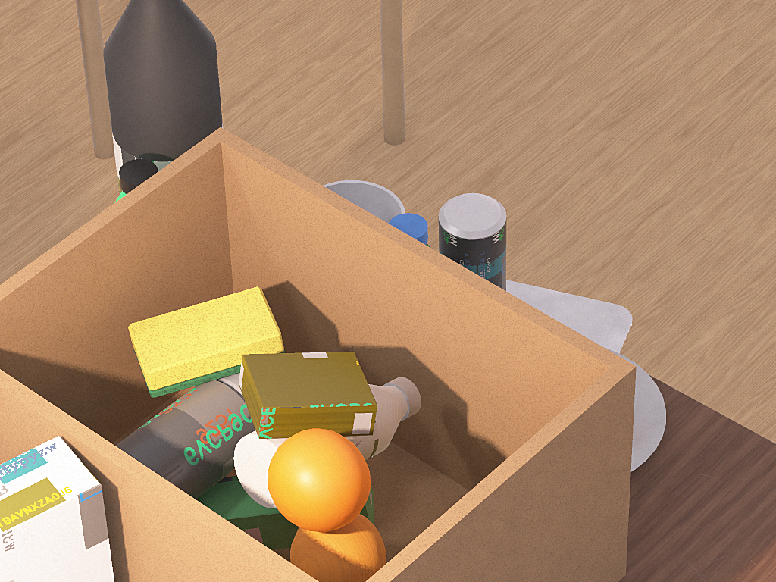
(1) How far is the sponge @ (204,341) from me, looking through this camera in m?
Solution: 2.13 m.
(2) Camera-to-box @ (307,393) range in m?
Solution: 2.05 m.
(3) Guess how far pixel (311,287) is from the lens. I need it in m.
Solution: 2.22 m.
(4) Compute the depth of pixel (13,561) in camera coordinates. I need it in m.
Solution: 1.94 m.
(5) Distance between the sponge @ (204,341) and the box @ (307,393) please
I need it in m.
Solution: 0.12 m.
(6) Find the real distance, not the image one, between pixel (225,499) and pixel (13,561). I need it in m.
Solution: 0.23 m.
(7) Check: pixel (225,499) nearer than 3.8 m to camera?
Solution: Yes.
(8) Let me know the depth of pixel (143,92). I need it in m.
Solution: 2.23 m.
